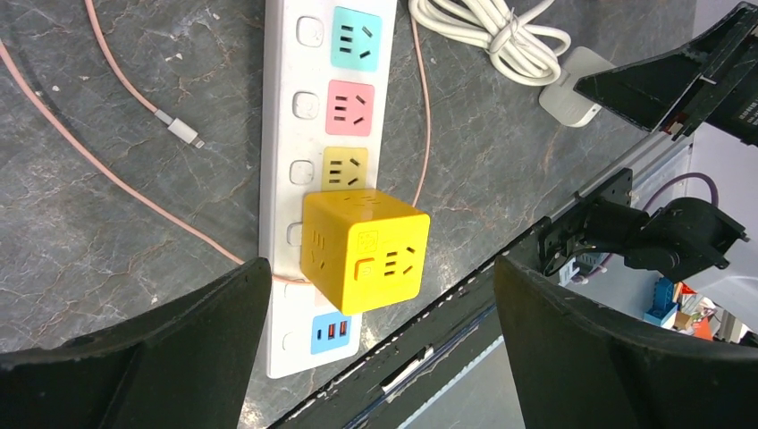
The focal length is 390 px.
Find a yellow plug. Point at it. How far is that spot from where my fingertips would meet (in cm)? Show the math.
Where the fingertips would meet: at (380, 264), depth ≈ 14.9 cm
Yellow plug: at (364, 230), depth ≈ 21.2 cm
Ahead = object depth − fingertip depth = 21.2 − 14.9 = 6.3 cm
Right of the fingertips ≈ -0.9 cm
Down from the fingertips ≈ -1.1 cm
Total distance = √(ahead² + right² + down²) = √(6.3² + (-0.9)² + (-1.1)²) = 6.5 cm
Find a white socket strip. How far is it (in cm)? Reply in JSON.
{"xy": [314, 55], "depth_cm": 22.9}
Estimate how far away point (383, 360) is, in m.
0.388
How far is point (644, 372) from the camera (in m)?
0.063
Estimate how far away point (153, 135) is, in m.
0.222
